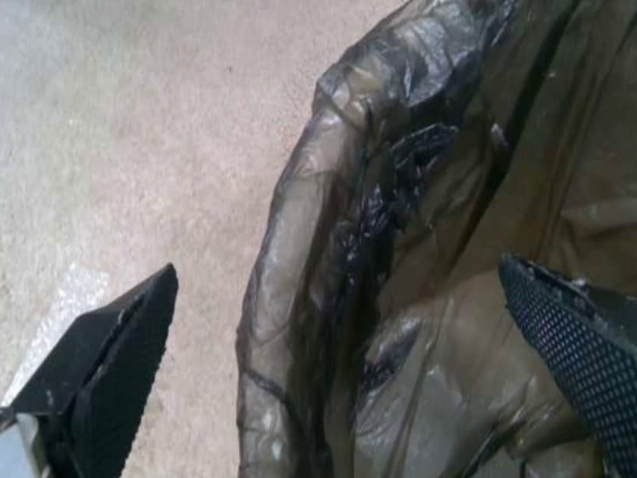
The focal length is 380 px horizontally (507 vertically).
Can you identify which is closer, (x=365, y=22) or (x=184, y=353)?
(x=184, y=353)

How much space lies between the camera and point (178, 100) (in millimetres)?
397

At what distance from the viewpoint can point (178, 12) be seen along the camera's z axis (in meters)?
0.431

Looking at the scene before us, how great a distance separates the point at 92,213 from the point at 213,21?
20.8 cm

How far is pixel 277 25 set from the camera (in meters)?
0.434

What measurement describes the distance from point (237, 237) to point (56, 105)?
0.746ft

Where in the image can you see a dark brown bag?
(429, 228)

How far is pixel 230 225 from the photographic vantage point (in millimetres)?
367

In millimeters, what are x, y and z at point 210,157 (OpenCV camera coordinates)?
(-111, -62, 384)

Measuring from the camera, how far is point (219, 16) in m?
0.432

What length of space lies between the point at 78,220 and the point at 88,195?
2.1cm

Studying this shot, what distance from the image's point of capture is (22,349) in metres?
0.327

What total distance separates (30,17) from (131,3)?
11.4cm

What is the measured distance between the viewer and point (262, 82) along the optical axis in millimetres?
410

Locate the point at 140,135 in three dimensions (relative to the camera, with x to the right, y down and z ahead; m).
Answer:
(-0.185, -0.080, 0.385)

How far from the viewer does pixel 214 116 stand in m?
0.396
